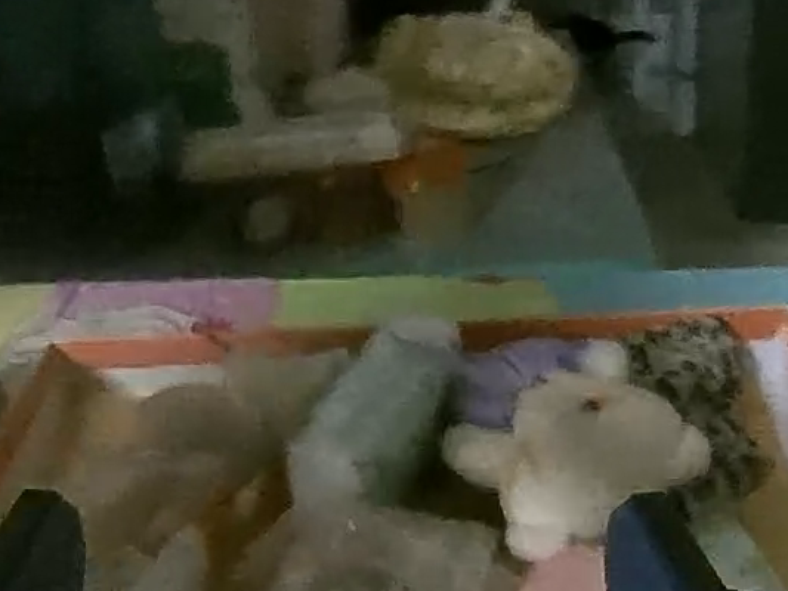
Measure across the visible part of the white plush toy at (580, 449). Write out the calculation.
Actual span ≈ 5.4 cm
Opposite edges: (502, 498), (663, 399)
Span in the image = sqrt((663 - 502)^2 + (498 - 399)^2) = 189 px
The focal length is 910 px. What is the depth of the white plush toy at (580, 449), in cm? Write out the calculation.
Distance from the camera = focal length * actual span / span in the image = 910 * 5.4 / 189 = 26.0 cm
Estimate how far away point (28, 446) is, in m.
0.333
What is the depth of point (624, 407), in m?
0.246
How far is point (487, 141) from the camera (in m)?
1.238
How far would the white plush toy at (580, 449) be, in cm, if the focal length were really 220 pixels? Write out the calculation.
Distance from the camera = focal length * actual span / span in the image = 220 * 5.4 / 189 = 6.3 cm
